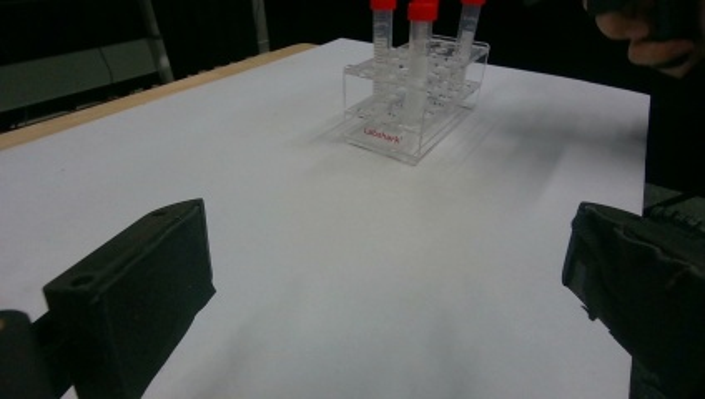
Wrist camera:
est. distance the spot at pixel [75, 152] to the spot at pixel [459, 240] (cm) ... 35.1
the spot at pixel [413, 152]/the spot at pixel [64, 338] closer to camera ... spot at pixel [64, 338]
the spot at pixel [180, 165] distance to camera (cm) ... 31.9
the spot at pixel [281, 140] distance from viewpoint (cm) ... 36.0
depth at the spot at pixel [459, 240] (cm) ... 24.4
lens-to-spot at pixel [75, 152] distance (cm) ... 33.5
the spot at pixel [622, 148] camera range (cm) ... 34.4
direct distance the spot at pixel [622, 148]–the spot at pixel [64, 338] (cm) ... 42.5
